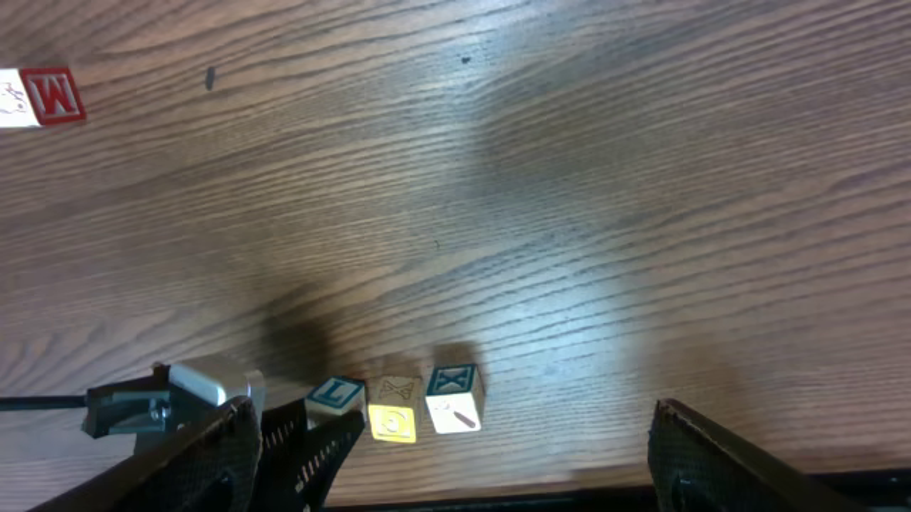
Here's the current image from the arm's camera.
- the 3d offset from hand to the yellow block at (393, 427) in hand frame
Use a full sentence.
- Relative to the jaws and in their own frame, the yellow block at (393, 427) is 39 mm left, 156 mm down and 154 mm forward.
